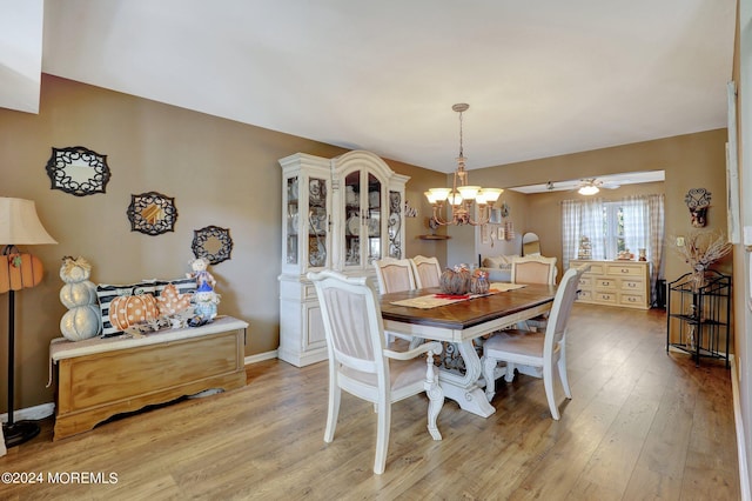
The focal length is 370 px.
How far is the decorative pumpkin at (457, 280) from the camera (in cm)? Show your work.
Opposite edges: (439, 281), (471, 281)
Actual span ~ 25.7 cm
Span in pixels = 471 - 439 = 32 px
Depth = focal length * actual span / span in pixels = 370 * 25.7 / 32 = 297.2 cm
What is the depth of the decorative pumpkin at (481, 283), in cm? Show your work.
Opposite edges: (480, 268), (480, 294)
Actual span ~ 20.7 cm
Span in pixels = 294 - 268 = 26 px
Depth = focal length * actual span / span in pixels = 370 * 20.7 / 26 = 294.6 cm
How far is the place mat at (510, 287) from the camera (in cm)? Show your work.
Opposite edges: (489, 287), (524, 287)
Actual span ~ 32.7 cm
Span in pixels = 524 - 489 = 35 px
Depth = focal length * actual span / span in pixels = 370 * 32.7 / 35 = 345.7 cm
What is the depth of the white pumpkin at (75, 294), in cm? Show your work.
Opposite edges: (59, 294), (96, 294)
Actual span ~ 25.1 cm
Span in pixels = 96 - 59 = 37 px
Depth = focal length * actual span / span in pixels = 370 * 25.1 / 37 = 251.0 cm
